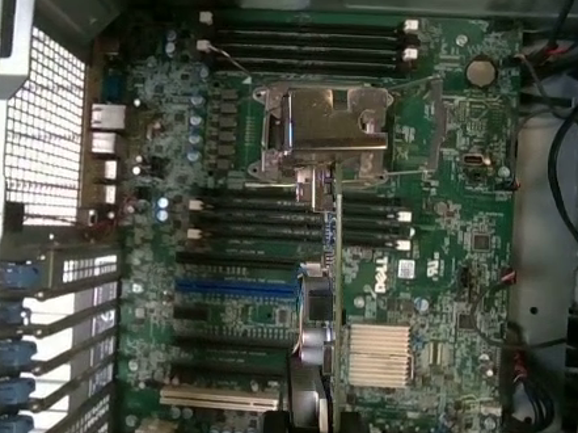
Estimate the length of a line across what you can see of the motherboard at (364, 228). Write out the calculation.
True size ≈ 28.4 cm
Opposite edges: (122, 224), (510, 231)
Size in the image = √((510 − 122)² + (231 − 224)²) = 388 px
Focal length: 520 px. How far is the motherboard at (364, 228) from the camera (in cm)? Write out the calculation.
Distance from the camera = focal length × true size ÷ size in the image = 520 × 28.4 ÷ 388 = 38.1 cm
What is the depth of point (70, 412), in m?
0.314
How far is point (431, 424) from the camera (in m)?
0.373
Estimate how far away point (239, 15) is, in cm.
37.8
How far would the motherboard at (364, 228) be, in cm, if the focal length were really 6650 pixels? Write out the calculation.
Distance from the camera = focal length × true size ÷ size in the image = 6650 × 28.4 ÷ 388 = 486.8 cm
